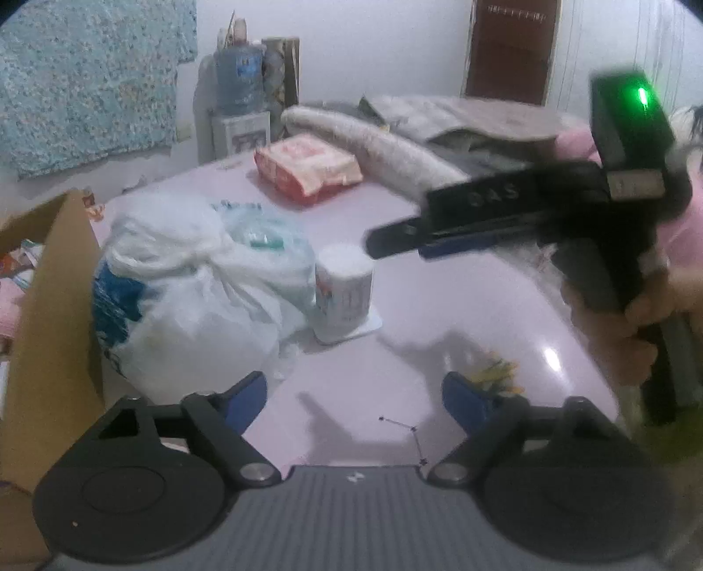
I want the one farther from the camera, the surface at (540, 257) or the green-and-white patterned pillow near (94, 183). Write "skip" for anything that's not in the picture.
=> skip
What's nearer the camera in this picture, the surface at (495, 431) or the surface at (626, 271)?
=> the surface at (495, 431)
Do you see a red-and-white soft pack anywhere? Yes or no?
=> yes
Where in the image can you see the crumpled white plastic bag? Write "skip" for anything that's not in the picture.
=> (193, 286)
